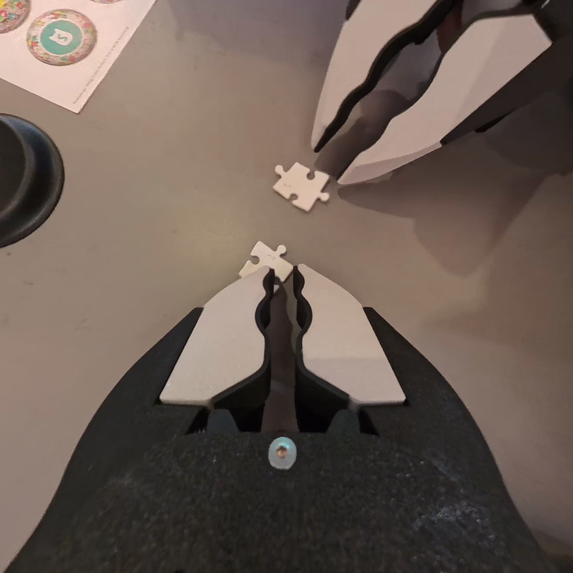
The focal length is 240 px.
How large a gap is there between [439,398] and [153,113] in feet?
0.723

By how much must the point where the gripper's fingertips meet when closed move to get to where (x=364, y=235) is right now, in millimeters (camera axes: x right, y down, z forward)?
(54, -24, 17)

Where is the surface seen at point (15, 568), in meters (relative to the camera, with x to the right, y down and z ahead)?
(-0.044, 0.046, 0.039)

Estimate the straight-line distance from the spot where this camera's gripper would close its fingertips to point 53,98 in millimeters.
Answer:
194

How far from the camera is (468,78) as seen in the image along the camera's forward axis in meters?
0.100

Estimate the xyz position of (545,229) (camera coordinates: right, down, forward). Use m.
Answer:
(0.180, -0.040, 0.167)

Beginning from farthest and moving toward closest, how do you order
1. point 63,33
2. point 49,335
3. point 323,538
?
point 63,33
point 49,335
point 323,538

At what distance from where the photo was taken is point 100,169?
0.156 meters

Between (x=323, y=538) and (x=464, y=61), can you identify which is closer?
(x=323, y=538)

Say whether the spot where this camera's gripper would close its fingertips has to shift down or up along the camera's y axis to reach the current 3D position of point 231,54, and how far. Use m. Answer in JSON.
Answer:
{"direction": "up", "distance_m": 0.157}

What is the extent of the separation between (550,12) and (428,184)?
0.088 m

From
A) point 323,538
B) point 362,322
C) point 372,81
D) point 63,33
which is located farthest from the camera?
point 63,33

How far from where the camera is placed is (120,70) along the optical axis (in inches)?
6.55

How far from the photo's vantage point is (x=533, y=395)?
0.151m

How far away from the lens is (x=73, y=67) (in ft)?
0.540

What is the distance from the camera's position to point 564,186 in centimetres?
17.2

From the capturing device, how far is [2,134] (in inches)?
5.64

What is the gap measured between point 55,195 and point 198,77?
4.86 inches

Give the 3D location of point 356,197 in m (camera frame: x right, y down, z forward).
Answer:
(0.048, -0.061, 0.163)

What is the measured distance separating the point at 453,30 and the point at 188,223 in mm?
177

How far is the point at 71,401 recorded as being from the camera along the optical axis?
0.137 m

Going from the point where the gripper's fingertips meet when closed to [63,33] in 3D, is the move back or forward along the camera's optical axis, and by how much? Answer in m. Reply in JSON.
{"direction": "forward", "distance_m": 0.024}

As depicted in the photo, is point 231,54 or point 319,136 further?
point 231,54

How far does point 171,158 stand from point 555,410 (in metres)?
0.295

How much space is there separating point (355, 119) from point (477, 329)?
0.165 m

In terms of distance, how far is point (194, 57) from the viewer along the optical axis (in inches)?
6.71

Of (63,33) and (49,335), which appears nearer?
(49,335)
